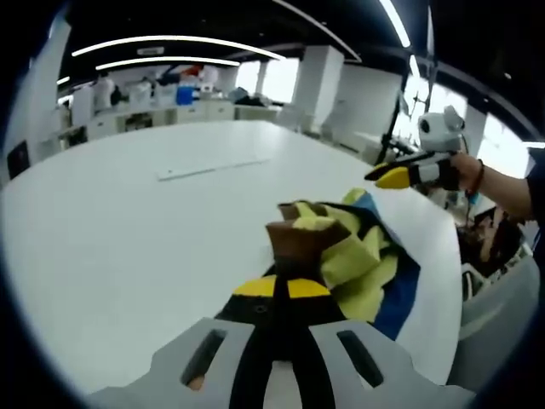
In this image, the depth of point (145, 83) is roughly 3.33m.
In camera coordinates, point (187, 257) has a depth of 0.18m.
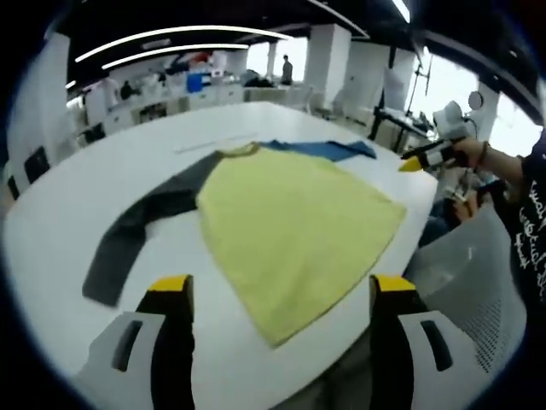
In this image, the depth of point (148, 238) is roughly 0.22m.
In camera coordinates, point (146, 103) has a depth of 1.49m.
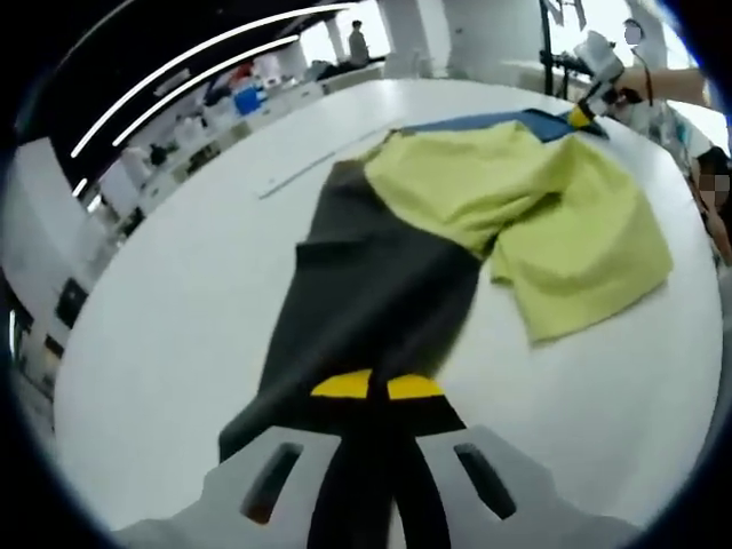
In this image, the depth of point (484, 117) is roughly 0.32m.
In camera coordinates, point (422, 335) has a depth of 0.12m.
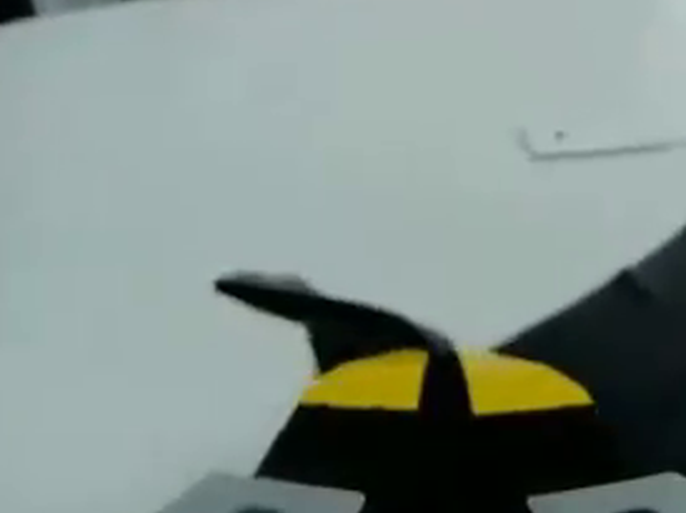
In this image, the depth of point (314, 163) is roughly 0.43m.
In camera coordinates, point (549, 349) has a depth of 0.27m.
